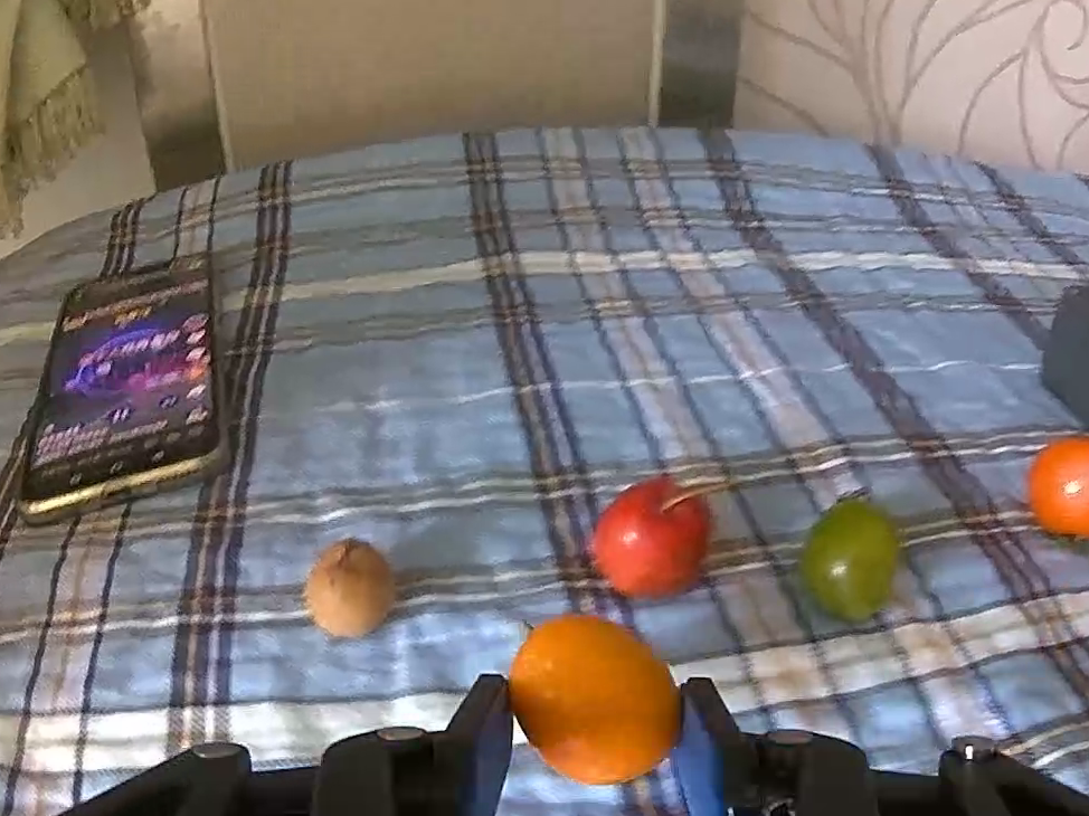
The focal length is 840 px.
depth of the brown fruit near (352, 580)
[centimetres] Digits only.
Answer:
19.8
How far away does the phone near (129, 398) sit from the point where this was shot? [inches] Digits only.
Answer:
10.6
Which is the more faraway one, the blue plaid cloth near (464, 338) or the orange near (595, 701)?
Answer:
blue plaid cloth
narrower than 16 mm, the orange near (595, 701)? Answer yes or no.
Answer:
No
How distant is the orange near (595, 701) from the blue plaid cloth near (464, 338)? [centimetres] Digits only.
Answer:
20.6
